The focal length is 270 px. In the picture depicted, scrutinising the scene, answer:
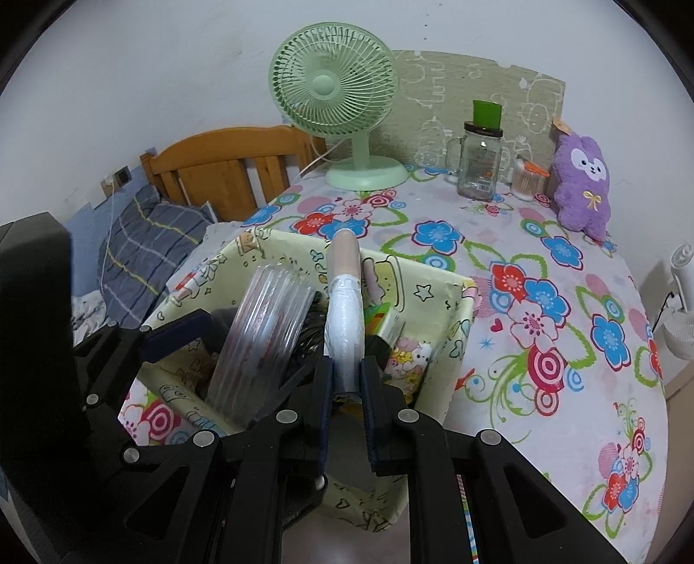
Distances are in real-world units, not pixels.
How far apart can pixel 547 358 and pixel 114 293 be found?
1.099 metres

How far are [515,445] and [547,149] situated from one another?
574 mm

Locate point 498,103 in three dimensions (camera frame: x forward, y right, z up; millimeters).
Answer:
(372, 316, 400)

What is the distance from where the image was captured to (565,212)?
1.144ft

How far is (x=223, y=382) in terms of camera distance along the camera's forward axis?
146 millimetres

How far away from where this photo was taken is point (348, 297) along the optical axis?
134 millimetres

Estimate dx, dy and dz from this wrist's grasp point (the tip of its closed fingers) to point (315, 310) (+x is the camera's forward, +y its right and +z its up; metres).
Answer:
(0.055, -0.021, 0.027)

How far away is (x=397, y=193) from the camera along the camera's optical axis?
45.8 cm

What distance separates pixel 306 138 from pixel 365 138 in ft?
0.653

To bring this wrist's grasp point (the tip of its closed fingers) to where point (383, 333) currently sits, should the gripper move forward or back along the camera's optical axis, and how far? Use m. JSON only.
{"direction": "forward", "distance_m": 0.048}

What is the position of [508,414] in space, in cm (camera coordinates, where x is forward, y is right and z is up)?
(18.1, 14.0, -10.0)

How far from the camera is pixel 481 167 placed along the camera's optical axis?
379 millimetres

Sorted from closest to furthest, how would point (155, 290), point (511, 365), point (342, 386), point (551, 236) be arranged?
point (342, 386)
point (511, 365)
point (551, 236)
point (155, 290)

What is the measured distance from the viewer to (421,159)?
1.799 ft

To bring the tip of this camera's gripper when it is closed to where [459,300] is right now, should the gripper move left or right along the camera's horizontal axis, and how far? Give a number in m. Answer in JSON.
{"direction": "right", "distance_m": 0.070}

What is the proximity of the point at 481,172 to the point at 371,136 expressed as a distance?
11.66 inches

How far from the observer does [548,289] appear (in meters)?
0.269

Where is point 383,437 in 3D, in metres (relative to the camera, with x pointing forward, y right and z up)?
(0.073, 0.012, -0.043)

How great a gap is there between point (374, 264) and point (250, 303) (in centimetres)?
8.9

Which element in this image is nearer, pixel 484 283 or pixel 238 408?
pixel 238 408

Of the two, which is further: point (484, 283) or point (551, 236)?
point (551, 236)

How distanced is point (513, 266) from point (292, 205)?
378 millimetres

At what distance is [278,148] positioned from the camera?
63.3 centimetres

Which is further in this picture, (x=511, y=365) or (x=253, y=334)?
(x=511, y=365)

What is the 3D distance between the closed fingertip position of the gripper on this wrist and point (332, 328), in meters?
0.022

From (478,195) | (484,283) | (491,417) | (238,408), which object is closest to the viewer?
(238,408)

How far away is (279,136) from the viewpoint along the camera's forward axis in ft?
1.970
